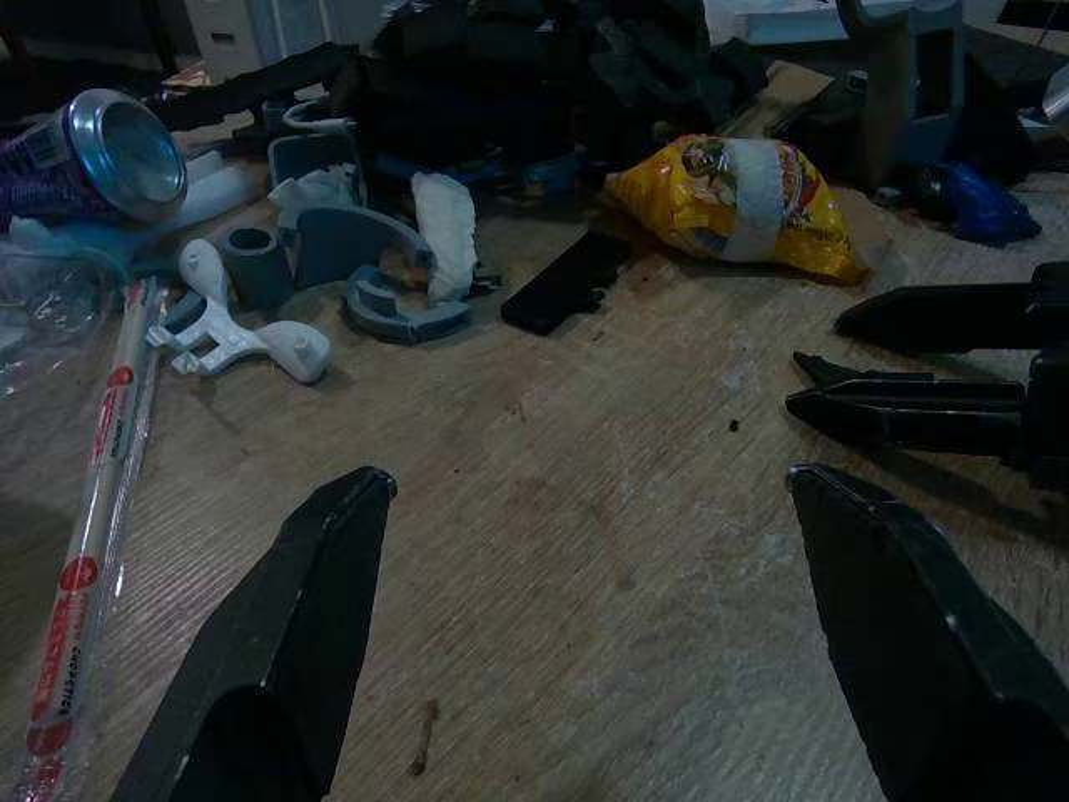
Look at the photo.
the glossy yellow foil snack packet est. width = 0.06 metres.
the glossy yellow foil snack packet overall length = 0.12 metres.
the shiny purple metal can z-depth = 0.30 metres.
